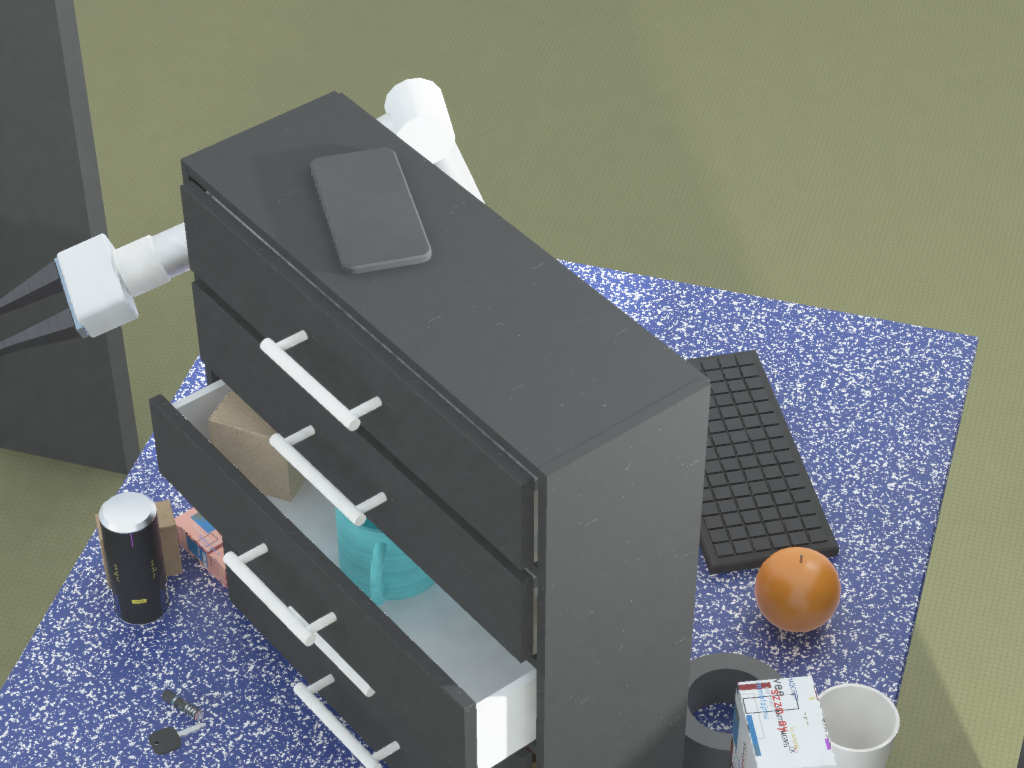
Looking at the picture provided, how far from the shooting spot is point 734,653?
7.144ft

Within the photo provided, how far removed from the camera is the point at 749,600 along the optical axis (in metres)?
2.291

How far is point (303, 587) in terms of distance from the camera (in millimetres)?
1952

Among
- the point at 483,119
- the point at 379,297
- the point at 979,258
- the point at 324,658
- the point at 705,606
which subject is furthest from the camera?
the point at 483,119

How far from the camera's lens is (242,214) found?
189.7 centimetres

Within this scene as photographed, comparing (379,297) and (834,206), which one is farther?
(834,206)

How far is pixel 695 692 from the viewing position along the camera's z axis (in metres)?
2.168

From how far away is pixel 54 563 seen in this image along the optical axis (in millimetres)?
3500

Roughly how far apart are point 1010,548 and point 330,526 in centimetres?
171.6

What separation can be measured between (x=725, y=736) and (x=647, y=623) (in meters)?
0.278

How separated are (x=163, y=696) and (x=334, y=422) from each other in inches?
17.00

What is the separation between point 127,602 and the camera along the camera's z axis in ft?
7.361

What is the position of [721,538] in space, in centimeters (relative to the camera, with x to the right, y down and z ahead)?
(20.6, 15.2, 233.0)

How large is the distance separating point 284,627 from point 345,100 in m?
0.503

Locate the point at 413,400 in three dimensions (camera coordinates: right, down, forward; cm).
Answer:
(-7.3, 1.2, 176.4)

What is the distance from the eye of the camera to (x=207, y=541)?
2312 mm

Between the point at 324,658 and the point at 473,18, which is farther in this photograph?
the point at 473,18
